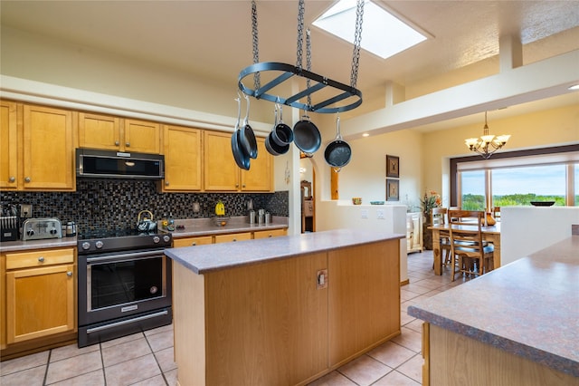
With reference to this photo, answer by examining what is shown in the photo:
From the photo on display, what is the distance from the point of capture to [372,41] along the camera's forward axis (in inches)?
117

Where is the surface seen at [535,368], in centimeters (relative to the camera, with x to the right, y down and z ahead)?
(65, 46, 76)

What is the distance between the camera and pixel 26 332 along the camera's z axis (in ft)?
7.68

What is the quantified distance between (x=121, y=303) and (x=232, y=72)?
113 inches

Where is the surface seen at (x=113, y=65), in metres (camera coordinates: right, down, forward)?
(-1.98, -1.43, 3.24)

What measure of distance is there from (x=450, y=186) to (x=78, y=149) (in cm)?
772

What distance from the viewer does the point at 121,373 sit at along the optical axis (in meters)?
2.12

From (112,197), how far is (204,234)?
1.11 m

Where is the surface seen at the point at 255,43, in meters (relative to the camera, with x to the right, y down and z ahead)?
(-0.23, -1.03, 1.99)

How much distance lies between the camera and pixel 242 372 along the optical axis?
5.56ft

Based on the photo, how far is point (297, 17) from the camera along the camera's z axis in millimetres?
2512

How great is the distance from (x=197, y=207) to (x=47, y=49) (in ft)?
7.36

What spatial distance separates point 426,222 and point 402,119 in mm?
4081

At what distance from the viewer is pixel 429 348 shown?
37.6 inches

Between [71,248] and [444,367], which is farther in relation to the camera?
[71,248]

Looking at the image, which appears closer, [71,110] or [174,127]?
[71,110]

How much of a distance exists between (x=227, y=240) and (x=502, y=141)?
4836mm

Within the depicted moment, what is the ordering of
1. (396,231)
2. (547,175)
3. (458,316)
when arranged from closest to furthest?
(458,316), (396,231), (547,175)

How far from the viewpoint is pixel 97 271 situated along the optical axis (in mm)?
2607

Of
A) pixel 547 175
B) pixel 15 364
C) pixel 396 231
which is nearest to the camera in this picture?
pixel 15 364

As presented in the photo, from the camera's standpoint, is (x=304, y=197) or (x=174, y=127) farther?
(x=304, y=197)

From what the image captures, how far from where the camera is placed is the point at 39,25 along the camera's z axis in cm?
265

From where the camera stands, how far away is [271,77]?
372 centimetres
